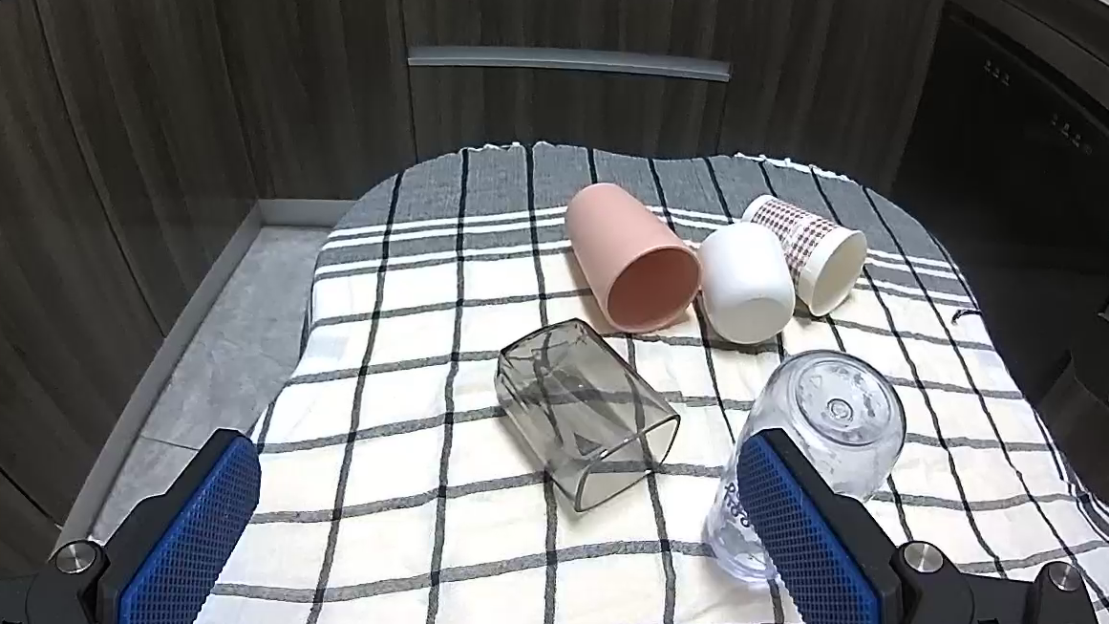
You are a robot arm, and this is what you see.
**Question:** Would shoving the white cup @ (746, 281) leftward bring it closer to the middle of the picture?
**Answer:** Yes

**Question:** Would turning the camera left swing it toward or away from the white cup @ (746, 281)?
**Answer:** Away from

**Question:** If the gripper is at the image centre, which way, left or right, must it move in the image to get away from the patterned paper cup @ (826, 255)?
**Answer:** Left

